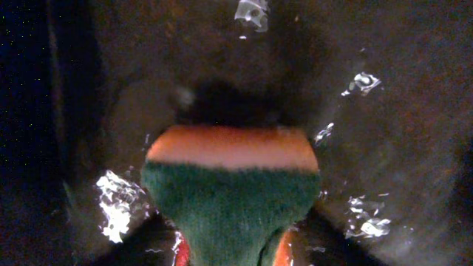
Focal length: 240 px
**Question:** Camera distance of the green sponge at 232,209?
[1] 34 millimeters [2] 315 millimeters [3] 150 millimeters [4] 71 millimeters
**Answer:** [4] 71 millimeters

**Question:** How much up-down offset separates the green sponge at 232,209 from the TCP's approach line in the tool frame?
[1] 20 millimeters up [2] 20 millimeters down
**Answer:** [1] 20 millimeters up

